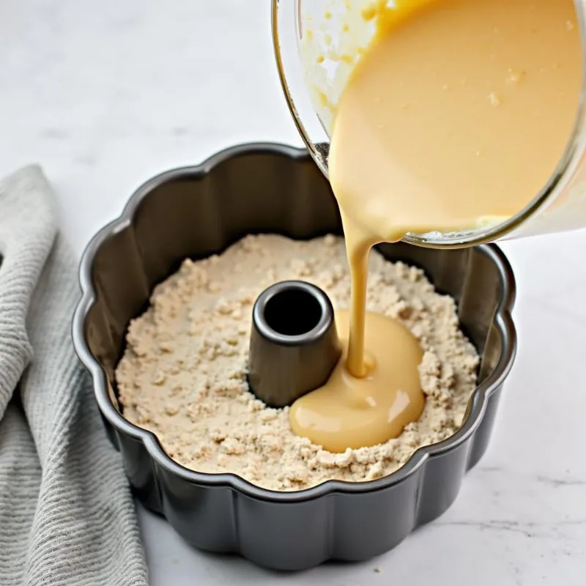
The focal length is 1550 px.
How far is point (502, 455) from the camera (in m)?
0.893
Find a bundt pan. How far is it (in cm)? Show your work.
Pixel: (234, 499)
Opposite edges: (139, 188), (410, 529)
Size in pixels = sqrt((410 - 139)^2 + (529 - 188)^2) = 436 px
Real size ≈ 24.6 cm
Depth = focal length * real size / size in pixels = 1550 * 24.6 / 436 = 87.5 cm
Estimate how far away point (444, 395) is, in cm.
87.7
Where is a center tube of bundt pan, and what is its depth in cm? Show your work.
Pixel: (291, 342)
Opposite edges: (279, 406), (302, 282)
Size in pixels = sqrt((302 - 279)^2 + (406 - 282)^2) = 126 px
Real size ≈ 7.2 cm
Depth = focal length * real size / size in pixels = 1550 * 7.2 / 126 = 88.6 cm
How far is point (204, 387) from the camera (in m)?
0.888
